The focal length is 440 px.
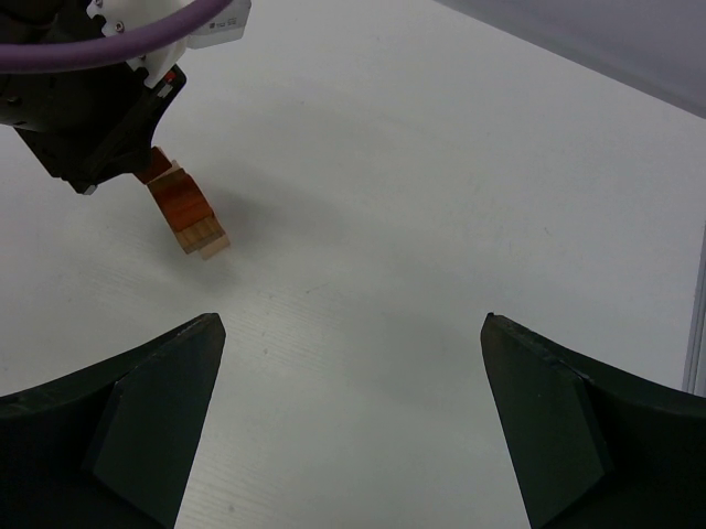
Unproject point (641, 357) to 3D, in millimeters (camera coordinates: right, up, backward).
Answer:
(296, -96, -436)

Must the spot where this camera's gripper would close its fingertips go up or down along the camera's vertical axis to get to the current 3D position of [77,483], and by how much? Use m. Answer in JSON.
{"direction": "down", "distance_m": 0.017}

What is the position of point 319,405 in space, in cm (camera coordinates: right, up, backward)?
(-2.6, -12.7, -38.6)

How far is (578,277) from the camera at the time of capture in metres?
0.453

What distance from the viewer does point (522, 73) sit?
52.3 cm

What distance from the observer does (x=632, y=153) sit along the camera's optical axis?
508mm

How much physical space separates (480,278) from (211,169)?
0.294 m

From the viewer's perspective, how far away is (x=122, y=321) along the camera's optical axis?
0.387 meters

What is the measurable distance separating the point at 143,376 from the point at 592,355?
1.468 feet

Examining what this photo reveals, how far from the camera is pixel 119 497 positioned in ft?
0.281

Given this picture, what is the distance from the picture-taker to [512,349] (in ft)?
0.387

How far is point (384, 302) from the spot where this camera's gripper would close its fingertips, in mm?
274

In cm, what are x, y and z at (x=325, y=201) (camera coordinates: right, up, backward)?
(-2.4, 6.3, -44.4)

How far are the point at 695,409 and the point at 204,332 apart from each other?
118 millimetres

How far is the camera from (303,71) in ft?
1.595

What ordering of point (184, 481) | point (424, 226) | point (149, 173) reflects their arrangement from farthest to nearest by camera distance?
point (424, 226) → point (149, 173) → point (184, 481)

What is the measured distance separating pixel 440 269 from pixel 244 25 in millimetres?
279

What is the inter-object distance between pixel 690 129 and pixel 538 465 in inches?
23.87

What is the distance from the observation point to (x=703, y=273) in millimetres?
475

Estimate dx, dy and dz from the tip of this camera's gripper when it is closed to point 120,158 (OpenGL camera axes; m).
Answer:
(-0.157, 0.093, -0.147)

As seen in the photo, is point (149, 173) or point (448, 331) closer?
point (149, 173)

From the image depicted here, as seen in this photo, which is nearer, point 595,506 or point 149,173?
point 595,506

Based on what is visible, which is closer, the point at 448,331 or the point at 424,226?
the point at 448,331

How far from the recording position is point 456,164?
47.5 cm

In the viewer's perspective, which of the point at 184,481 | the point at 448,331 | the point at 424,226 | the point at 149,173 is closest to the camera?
the point at 184,481

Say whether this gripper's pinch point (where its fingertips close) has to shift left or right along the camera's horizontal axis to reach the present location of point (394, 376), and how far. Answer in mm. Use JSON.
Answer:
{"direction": "right", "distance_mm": 42}

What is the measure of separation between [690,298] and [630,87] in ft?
0.880
